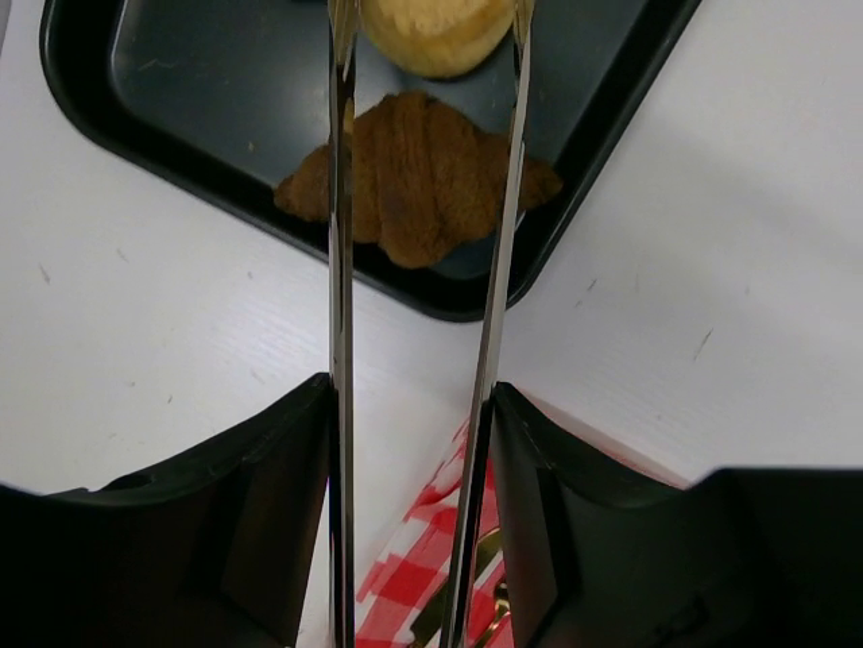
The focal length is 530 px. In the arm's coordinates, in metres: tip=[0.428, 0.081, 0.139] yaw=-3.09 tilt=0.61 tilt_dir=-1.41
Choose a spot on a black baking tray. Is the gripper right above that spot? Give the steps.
Black baking tray: pixel (163, 123)
Where the gripper would land: (436, 305)
Offset right in the picture: about -0.133 m
Offset up in the picture: about 0.082 m
Picture right, in the arm's axes = (cos(yaw), sin(yaw)) = (cos(-3.09), sin(-3.09)) = (-0.999, -0.052)
Picture up, in the arm's axes = (-sin(yaw), cos(yaw)) = (0.052, -0.999)
Move = offset right * picture right + offset up * picture up = -0.133 * (-0.999, -0.052) + 0.082 * (0.052, -0.999) = (0.137, -0.075) m
New position = tip + move = (0.428, 0.081) + (0.137, -0.075) = (0.565, 0.006) m
Length of the move = sqrt(0.137^2 + (-0.075)^2) = 0.156 m
Lined up (within 0.02 m)? 0.156 >= 0.02, so no
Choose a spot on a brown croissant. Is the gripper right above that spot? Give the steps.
Brown croissant: pixel (417, 174)
Where the gripper would land: (436, 305)
Offset right in the picture: about -0.005 m
Offset up in the picture: about 0.058 m
Picture right, in the arm's axes = (cos(yaw), sin(yaw)) = (cos(-3.09), sin(-3.09)) = (-0.999, -0.052)
Picture up, in the arm's axes = (-sin(yaw), cos(yaw)) = (0.052, -0.999)
Move = offset right * picture right + offset up * picture up = -0.005 * (-0.999, -0.052) + 0.058 * (0.052, -0.999) = (0.008, -0.058) m
New position = tip + move = (0.428, 0.081) + (0.008, -0.058) = (0.436, 0.023) m
Length of the move = sqrt(0.008^2 + (-0.058)^2) = 0.059 m
Lined up (within 0.02 m)? 0.059 >= 0.02, so no
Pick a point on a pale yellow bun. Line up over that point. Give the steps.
Pale yellow bun: pixel (434, 31)
Where the gripper would land: (436, 305)
Offset right in the picture: about 0.001 m
Offset up in the picture: about 0.107 m
Picture right, in the arm's axes = (cos(yaw), sin(yaw)) = (cos(-3.09), sin(-3.09)) = (-0.999, -0.052)
Picture up, in the arm's axes = (-sin(yaw), cos(yaw)) = (0.052, -0.999)
Move = offset right * picture right + offset up * picture up = 0.001 * (-0.999, -0.052) + 0.107 * (0.052, -0.999) = (0.005, -0.107) m
New position = tip + move = (0.428, 0.081) + (0.005, -0.107) = (0.433, -0.026) m
Length of the move = sqrt(0.005^2 + (-0.107)^2) = 0.107 m
Lined up before the move (within 0.02 m)? 0.107 >= 0.02, so no
